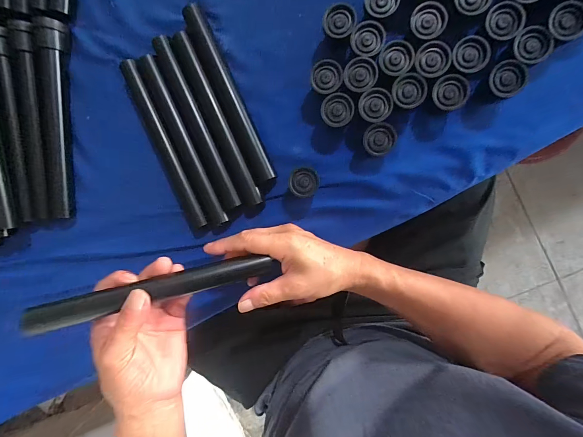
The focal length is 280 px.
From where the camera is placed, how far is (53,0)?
1.156ft

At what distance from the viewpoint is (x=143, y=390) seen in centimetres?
26.0

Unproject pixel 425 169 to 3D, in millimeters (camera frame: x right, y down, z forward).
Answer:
(155, -57, 328)

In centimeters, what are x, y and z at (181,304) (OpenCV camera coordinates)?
(-11.9, 9.2, 30.4)

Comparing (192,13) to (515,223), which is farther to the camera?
(515,223)

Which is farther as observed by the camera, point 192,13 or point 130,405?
point 192,13

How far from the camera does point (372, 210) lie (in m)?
0.34

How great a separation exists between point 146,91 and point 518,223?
3.537 ft

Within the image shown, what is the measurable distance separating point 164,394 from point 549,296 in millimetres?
1196

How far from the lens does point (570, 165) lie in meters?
0.86

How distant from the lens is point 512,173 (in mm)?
887

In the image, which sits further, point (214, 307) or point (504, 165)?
point (214, 307)

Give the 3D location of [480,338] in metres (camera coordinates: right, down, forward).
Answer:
(0.194, 0.123, 0.290)

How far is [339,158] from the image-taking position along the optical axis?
0.34m

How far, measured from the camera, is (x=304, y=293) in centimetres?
28.6

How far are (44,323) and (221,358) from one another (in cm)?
31.3

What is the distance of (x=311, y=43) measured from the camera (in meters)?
0.33

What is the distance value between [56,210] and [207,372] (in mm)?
355

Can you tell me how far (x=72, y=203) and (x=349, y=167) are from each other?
14.77 inches

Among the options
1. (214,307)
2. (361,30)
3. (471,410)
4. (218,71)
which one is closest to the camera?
(471,410)

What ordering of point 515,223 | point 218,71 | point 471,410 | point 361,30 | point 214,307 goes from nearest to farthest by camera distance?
point 471,410 → point 361,30 → point 218,71 → point 214,307 → point 515,223

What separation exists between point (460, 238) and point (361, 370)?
232 mm

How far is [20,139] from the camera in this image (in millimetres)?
370
